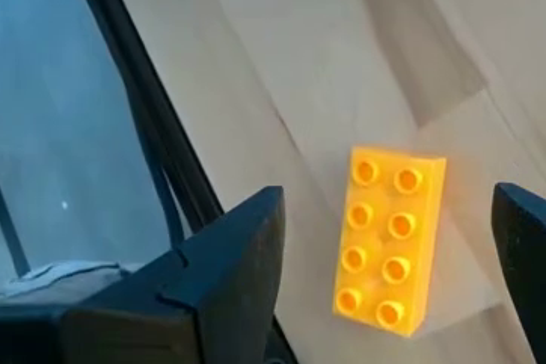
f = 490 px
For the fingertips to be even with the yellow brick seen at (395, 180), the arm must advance 6 centimeters.
